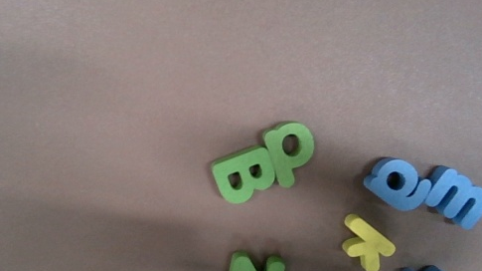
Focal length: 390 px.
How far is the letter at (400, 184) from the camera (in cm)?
22.8
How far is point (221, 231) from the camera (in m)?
0.218
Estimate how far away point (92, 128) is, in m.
0.199
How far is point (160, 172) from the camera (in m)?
0.208
